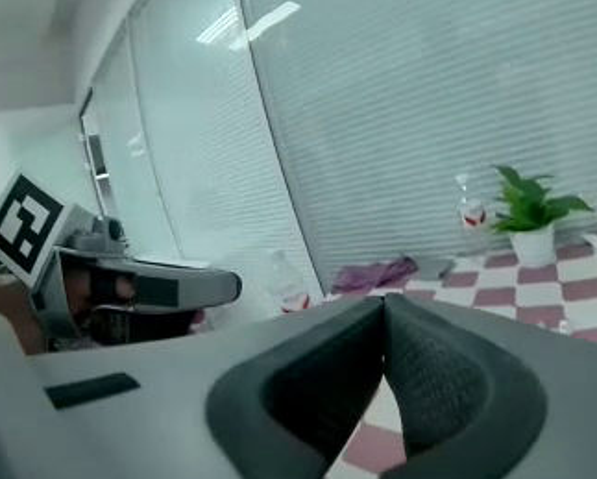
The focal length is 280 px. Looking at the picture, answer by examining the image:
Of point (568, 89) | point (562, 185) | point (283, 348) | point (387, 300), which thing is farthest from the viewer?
point (562, 185)

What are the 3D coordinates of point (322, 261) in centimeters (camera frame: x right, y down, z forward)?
(8.8, 8.5, 109.3)

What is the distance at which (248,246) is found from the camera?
1342 millimetres

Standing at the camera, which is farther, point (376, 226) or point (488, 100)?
point (376, 226)

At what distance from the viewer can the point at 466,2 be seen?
0.424m

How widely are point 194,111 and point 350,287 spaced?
3.512ft

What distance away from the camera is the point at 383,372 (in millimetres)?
115

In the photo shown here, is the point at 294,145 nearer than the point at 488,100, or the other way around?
the point at 488,100

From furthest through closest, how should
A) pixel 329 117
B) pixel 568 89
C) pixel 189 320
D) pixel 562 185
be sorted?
1. pixel 329 117
2. pixel 562 185
3. pixel 568 89
4. pixel 189 320

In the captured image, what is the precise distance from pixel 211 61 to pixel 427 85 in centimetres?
94.5

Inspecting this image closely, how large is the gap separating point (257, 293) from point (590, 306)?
1315 mm

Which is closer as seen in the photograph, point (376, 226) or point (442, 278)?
point (442, 278)

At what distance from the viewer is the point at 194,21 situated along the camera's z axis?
3.506ft

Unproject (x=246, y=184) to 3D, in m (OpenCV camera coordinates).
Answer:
(-0.218, -0.221, 1.181)

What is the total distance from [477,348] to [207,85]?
4.433ft

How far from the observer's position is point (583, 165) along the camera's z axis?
416 millimetres

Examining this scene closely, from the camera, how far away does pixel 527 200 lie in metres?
0.450

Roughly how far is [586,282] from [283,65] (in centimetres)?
104.1

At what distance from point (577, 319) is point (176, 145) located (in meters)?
1.705

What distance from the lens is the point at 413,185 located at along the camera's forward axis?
0.734 metres

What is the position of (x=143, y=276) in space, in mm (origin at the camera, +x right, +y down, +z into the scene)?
(-106, 28, 198)

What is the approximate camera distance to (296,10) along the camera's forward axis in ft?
2.408

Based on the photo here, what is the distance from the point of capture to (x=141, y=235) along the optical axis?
2309mm
